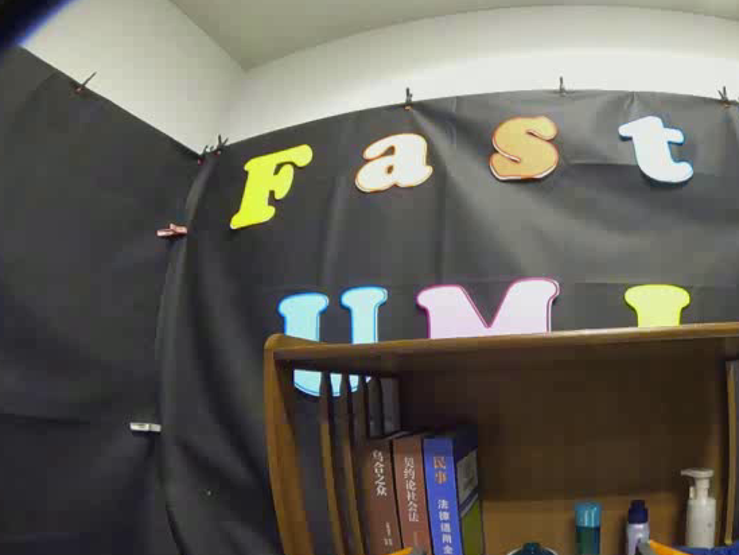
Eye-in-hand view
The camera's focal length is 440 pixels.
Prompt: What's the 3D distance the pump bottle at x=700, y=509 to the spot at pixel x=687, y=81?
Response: That's roughly 63.7 inches.

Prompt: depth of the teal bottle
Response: The camera is 16.7 inches from the teal bottle.

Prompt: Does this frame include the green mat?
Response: No.

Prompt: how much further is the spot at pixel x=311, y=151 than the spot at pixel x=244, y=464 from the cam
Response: 12.9 inches more distance.

